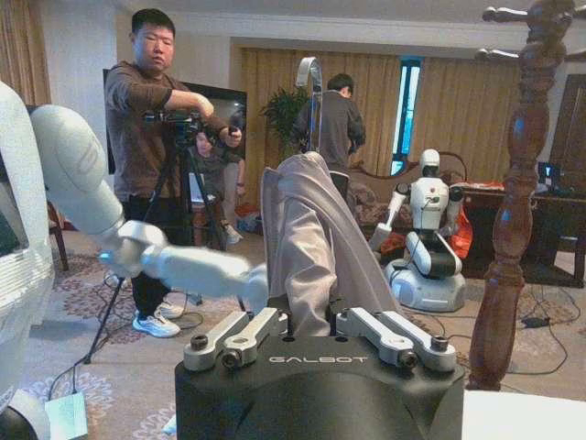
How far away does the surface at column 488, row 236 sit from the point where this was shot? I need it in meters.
Around 3.154 m.
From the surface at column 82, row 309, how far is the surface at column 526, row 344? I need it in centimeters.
Around 278.2 cm.
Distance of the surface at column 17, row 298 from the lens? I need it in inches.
Around 13.6 in.
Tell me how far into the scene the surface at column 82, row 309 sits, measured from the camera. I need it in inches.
Around 89.4 in.
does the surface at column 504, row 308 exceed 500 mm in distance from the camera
Yes.
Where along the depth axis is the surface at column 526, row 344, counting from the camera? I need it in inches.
Around 86.1 in.
